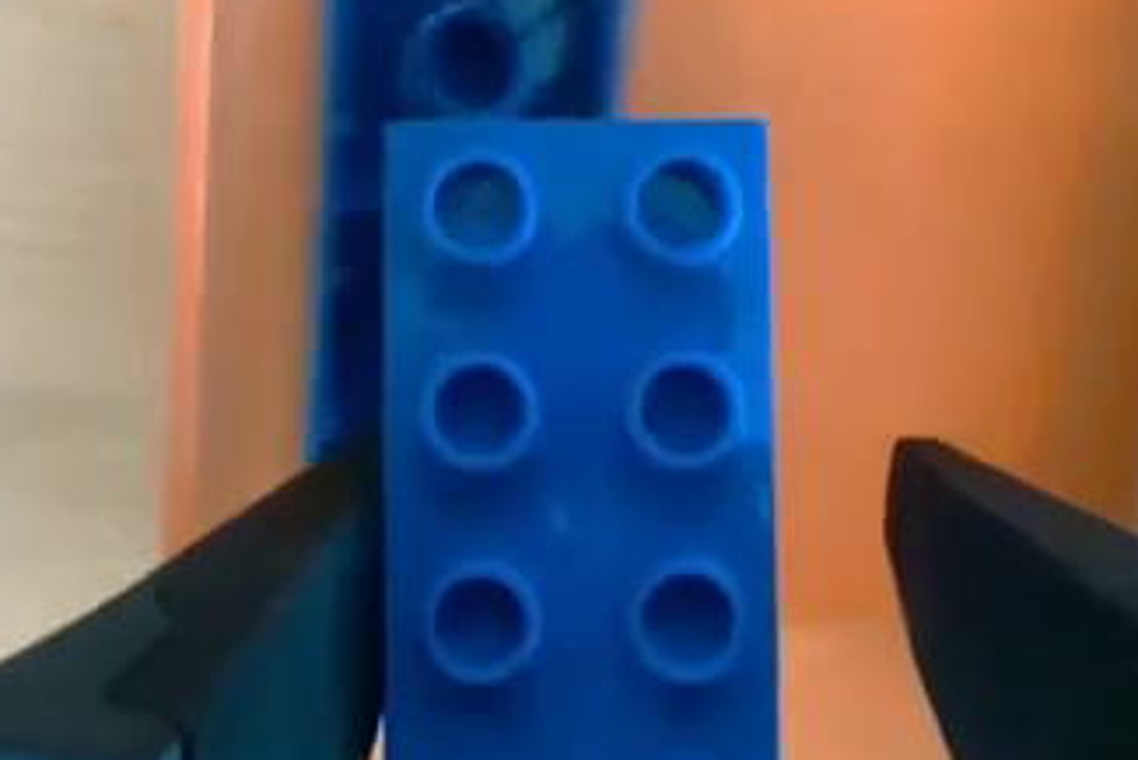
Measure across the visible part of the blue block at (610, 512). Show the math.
Real size ≈ 3.1 cm
Opposite edges: (387, 516), (772, 510)
Size in pixels = √((772 - 387)² + (516 - 510)²) = 385 px
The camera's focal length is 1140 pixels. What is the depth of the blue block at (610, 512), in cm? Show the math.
Distance = focal length × real size / size in pixels = 1140 × 3.1 / 385 = 9.2 cm
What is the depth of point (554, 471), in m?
0.090
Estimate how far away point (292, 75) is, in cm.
14.0
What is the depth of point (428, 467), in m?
0.090
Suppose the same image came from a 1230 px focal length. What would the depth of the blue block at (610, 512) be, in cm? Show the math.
Distance = focal length × real size / size in pixels = 1230 × 3.1 / 385 = 9.9 cm
